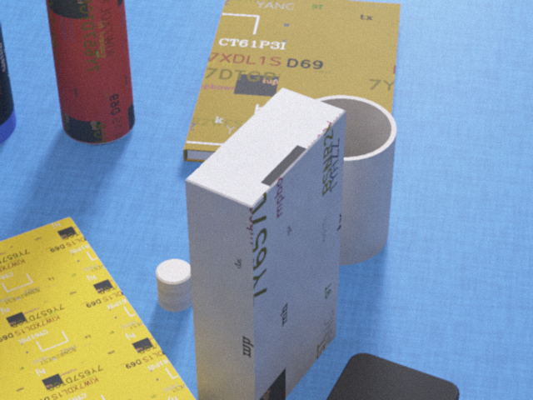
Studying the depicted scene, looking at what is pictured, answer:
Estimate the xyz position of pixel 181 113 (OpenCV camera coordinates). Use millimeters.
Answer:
(-63, -64, 950)

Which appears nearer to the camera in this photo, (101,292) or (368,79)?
(101,292)

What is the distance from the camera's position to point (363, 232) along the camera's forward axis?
0.811 m

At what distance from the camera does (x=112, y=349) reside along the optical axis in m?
0.750

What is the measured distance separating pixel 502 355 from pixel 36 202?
1.087 ft

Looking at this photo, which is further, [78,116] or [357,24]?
[357,24]

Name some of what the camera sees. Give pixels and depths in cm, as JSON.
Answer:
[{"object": "cylinder", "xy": [174, 285], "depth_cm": 77.7}, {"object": "box", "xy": [266, 249], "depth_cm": 64.0}]

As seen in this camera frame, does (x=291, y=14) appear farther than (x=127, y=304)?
Yes

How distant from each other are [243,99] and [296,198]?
0.306 m

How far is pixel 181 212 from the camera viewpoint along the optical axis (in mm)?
865

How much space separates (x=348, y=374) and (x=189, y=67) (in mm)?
342

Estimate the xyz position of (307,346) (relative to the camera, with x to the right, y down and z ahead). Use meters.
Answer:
(0.024, 0.085, 0.740)

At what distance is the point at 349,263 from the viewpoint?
2.706 ft

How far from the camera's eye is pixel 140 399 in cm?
72.1

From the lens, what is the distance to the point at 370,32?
1.012 m

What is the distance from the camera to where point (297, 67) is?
976 millimetres

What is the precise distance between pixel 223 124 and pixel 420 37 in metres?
0.201

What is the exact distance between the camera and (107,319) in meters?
0.769
